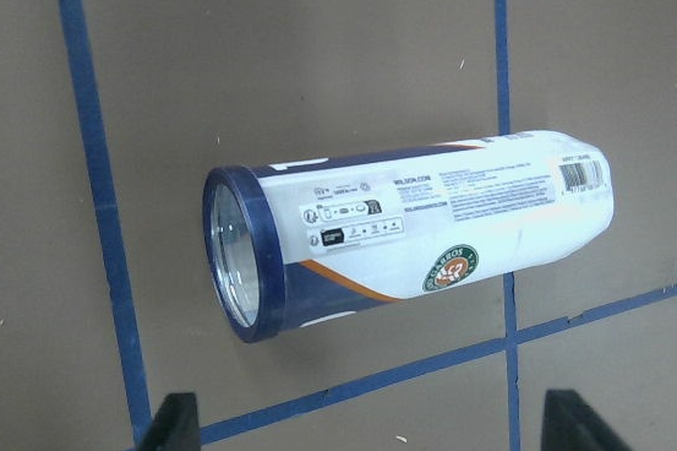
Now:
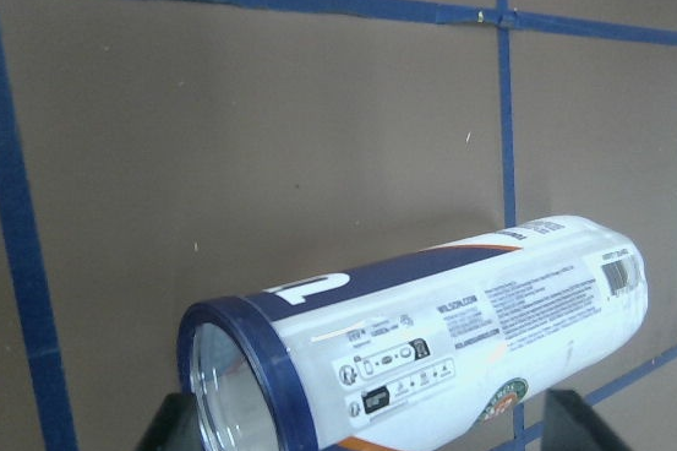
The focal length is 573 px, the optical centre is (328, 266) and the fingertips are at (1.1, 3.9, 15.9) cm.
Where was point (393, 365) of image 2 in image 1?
[349, 215]
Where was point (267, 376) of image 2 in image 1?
[247, 208]
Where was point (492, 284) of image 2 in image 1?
[447, 170]
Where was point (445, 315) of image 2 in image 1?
[398, 186]
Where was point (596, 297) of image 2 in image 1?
[550, 190]
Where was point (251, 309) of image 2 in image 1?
[245, 169]
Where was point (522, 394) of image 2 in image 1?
[473, 262]
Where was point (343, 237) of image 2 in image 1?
[343, 143]
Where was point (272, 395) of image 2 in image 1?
[250, 221]
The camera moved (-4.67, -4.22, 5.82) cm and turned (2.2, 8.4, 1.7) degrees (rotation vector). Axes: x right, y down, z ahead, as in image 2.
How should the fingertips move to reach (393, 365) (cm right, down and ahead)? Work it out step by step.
Same point in image 1: (349, 215)
Lens distortion: small
Corrected for the turn = (349, 215) rotated by (-2.2, -8.4, -1.7) degrees = (264, 238)
Parallax in x = 264 - 393 = -129 px
Pixels from centre = 264 - 328 = -64 px
Depth = (focal length × move right - pixels from centre × move ahead) / parallax = (573 × (-4.67) - (-64) × 5.82) / (-129) = (-2675.91 - (-372.48)) / (-129) = -2303.43 / (-129) = 17.9 cm
Right of the camera = (x - centre x) × depth / focal length = (393 - 328) × 17.9 / 573 = 2.0 cm
Down from the camera = (y - centre y) × depth / focal length = (365 - 266) × 17.9 / 573 = 3.1 cm
From the fingertips = (right, down, depth) - fingertips = (2.0, 3.1, 17.9) - (1.1, 3.9, 15.9) = (0.9, -0.8, 2.0) cm
Would closing now pinch that exact spot? no
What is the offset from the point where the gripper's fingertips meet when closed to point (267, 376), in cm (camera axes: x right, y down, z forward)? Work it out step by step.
Same point in image 1: (247, 208)
Lens distortion: small
Corrected for the turn = (247, 208) rotated by (-2.2, -8.4, -1.7) degrees = (158, 232)
Parallax in y = 232 - 376 = -144 px
Pixels from centre = 232 - 266 = -34 px
Depth = (focal length × move down - pixels from centre × move ahead) / parallax = (573 × (-4.22) - (-34) × 5.82) / (-144) = (-2418.06 - (-197.88)) / (-144) = -2220.18 / (-144) = 15.4 cm
Right of the camera = (x - centre x) × depth / focal length = (267 - 328) × 15.4 / 573 = -1.6 cm
Down from the camera = (y - centre y) × depth / focal length = (376 - 266) × 15.4 / 573 = 3.0 cm
From the fingertips = (right, down, depth) - fingertips = (-1.6, 3.0, 15.4) - (1.1, 3.9, 15.9) = (-2.7, -0.9, -0.5) cm
Would closing now pinch that exact spot? maybe
